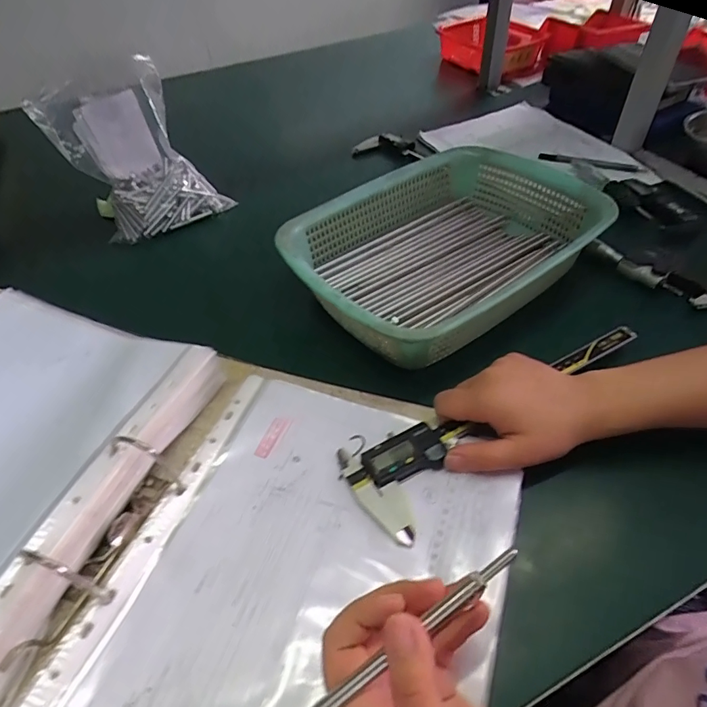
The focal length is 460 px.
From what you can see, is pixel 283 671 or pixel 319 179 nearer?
pixel 283 671

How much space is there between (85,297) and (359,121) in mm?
868

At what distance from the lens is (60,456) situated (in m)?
0.36

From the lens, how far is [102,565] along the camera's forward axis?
31.9 cm

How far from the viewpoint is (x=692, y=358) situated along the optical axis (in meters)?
0.34

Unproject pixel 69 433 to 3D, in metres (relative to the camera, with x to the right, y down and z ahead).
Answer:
(-0.225, 0.064, 0.367)

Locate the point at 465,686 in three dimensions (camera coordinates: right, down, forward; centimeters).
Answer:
(6.1, 18.2, 25.3)

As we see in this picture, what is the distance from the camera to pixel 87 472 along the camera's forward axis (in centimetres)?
32.0

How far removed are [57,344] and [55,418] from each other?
7.3 centimetres

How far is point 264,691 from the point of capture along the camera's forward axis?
0.26 metres

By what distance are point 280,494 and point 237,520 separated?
3.4 cm

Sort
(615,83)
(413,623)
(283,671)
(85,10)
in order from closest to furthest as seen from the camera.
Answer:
(413,623)
(283,671)
(615,83)
(85,10)

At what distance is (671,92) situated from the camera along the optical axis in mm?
631

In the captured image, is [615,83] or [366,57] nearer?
[615,83]

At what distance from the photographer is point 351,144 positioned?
1332 millimetres

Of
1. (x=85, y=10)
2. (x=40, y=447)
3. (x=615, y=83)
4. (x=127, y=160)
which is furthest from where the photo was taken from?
(x=85, y=10)

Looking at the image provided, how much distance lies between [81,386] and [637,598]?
1.601ft

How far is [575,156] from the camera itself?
24.88 inches

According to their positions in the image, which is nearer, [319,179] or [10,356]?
[10,356]

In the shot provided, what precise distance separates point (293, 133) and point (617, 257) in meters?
1.12

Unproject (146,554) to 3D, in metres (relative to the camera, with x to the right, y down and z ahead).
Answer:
(-0.139, 0.134, 0.310)

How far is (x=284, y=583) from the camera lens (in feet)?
0.98

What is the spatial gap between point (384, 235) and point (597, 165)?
0.33 m
